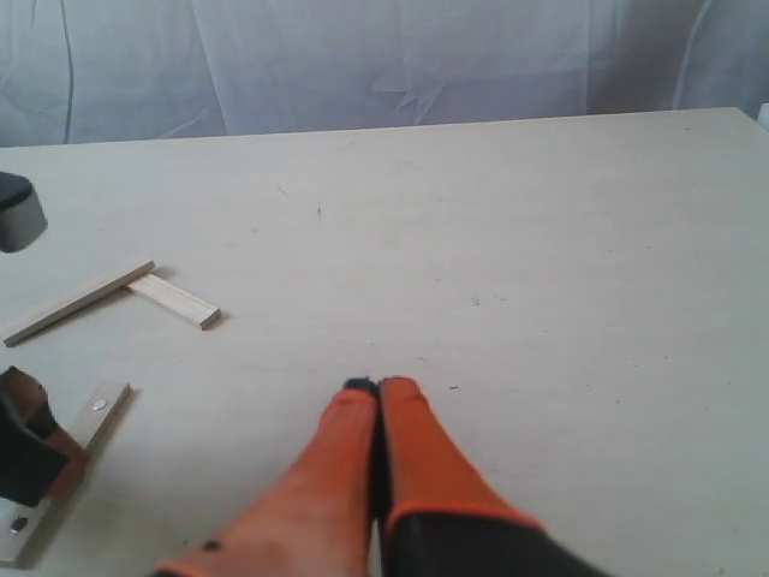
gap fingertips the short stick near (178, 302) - 335 mm.
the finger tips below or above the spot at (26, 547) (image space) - Above.
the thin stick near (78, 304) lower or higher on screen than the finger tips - Higher.
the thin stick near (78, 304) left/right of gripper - Left.
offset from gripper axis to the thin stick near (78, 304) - 215 mm to the left, then 105 mm down.
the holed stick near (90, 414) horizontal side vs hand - Left.
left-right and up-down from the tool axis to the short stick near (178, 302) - 141 mm to the left, then 100 mm down.
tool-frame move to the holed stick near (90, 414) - 169 mm to the left, then 133 mm down, then 200 mm forward.
